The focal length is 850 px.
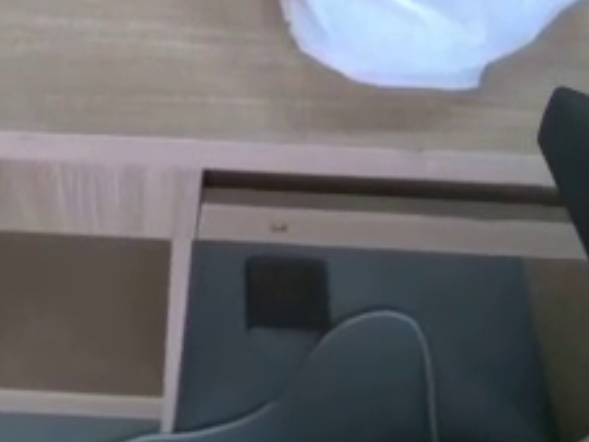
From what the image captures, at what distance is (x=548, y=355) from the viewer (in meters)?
1.23

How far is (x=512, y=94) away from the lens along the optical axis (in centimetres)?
53.4

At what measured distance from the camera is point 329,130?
1.636 ft

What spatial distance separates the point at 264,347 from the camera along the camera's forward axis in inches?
46.83

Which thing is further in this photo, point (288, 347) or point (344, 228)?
point (288, 347)

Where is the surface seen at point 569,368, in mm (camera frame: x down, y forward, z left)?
(181, 1170, -330)

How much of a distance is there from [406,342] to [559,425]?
0.675ft

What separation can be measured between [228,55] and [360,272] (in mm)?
794

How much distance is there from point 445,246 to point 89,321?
0.56 m

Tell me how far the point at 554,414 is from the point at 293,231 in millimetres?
718

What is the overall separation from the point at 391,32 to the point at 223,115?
10.2cm

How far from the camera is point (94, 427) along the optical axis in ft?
3.60

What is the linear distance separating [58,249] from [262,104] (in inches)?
26.17

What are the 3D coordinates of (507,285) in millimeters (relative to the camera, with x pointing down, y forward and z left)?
(90, 1303, -289)

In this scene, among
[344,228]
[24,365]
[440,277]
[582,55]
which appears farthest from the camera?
[440,277]

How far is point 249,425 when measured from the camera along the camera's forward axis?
1133 millimetres

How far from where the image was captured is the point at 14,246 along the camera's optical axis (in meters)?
1.09

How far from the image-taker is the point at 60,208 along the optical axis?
0.56 m

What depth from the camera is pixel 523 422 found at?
1.20 meters

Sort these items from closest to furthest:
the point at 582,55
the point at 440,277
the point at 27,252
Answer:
the point at 582,55 → the point at 27,252 → the point at 440,277

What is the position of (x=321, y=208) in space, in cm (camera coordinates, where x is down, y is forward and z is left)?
(-0.8, 57.9, -1.5)

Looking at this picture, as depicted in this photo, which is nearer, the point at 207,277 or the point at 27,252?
the point at 27,252

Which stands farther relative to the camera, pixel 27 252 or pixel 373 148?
pixel 27 252
